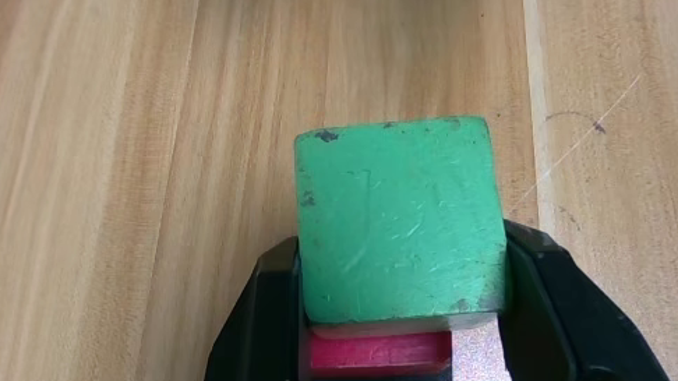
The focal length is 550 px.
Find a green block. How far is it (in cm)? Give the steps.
Location: (401, 226)
Opposite edges: (298, 235), (501, 218)
Span in the image = sqrt((501 - 298)**2 + (235 - 218)**2) = 204 px
Physical span ~ 4.1 cm
Distance = focal length * physical span / span in the image = 550 * 4.1 / 204 = 11.1 cm
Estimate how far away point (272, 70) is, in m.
0.23
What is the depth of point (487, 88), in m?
0.22
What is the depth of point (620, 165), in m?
0.21
